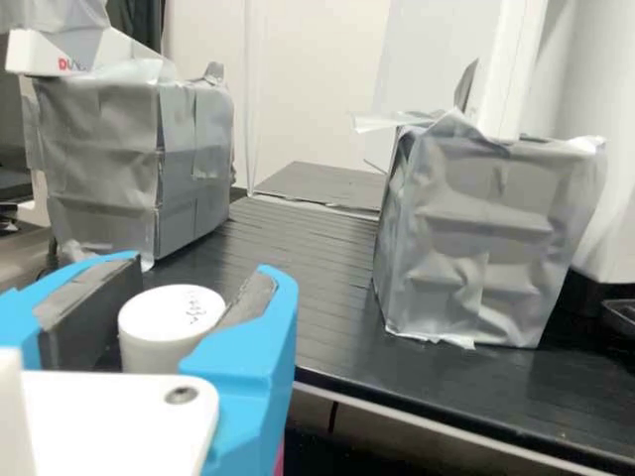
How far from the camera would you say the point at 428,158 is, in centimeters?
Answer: Its depth is about 21.3 cm.
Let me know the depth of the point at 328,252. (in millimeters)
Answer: The camera is 354 mm from the point at 328,252.
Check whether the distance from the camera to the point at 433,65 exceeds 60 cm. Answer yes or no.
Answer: no
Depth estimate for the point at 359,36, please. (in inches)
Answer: The point at 359,36 sits about 40.3 in away.
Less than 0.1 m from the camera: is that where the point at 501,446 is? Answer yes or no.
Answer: no
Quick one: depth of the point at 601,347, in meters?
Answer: The depth is 0.257 m.
